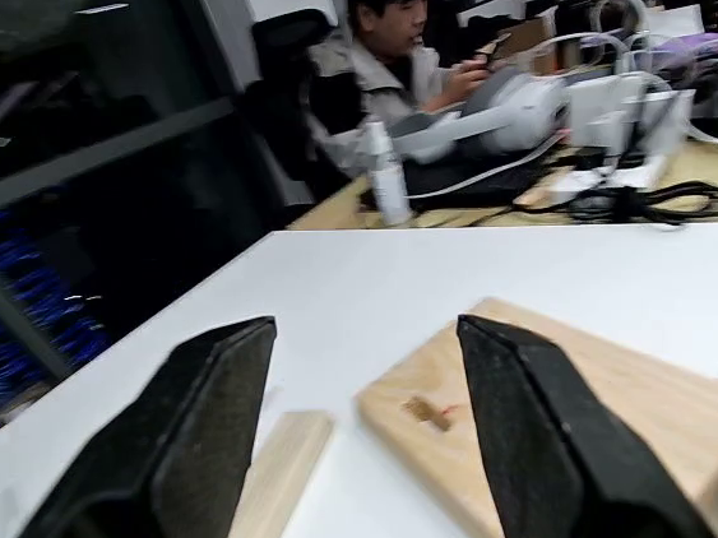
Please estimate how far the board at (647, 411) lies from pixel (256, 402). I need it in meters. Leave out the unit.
0.209
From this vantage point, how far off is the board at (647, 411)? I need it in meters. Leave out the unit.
0.195
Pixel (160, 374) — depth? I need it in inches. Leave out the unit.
2.6
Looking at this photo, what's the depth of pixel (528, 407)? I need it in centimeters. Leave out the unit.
6.0
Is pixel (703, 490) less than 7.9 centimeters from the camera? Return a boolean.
false
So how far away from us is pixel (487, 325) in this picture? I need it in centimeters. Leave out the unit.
8.5
